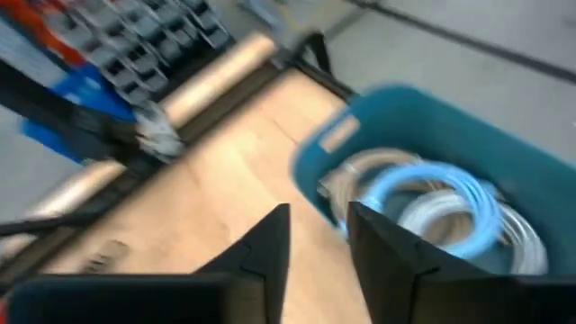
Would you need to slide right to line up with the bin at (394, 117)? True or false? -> True
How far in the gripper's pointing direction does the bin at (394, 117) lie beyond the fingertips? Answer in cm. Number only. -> 29.8
